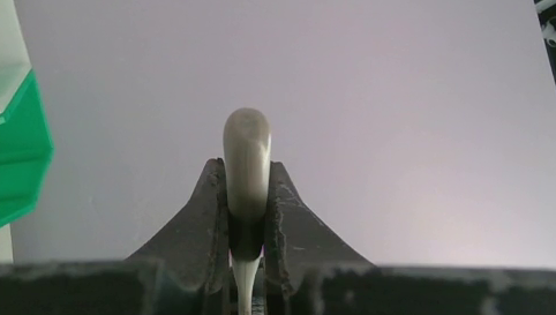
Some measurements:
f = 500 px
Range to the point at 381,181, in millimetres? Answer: About 842 mm
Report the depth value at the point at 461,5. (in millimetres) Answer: About 893 mm
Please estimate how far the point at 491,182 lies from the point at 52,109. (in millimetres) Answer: About 740 mm
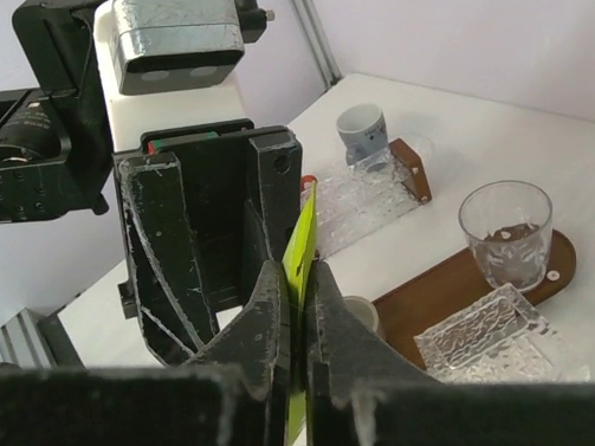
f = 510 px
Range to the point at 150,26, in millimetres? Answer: About 165 mm
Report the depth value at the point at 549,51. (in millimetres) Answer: About 654 mm
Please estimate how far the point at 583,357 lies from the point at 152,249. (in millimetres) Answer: About 435 mm
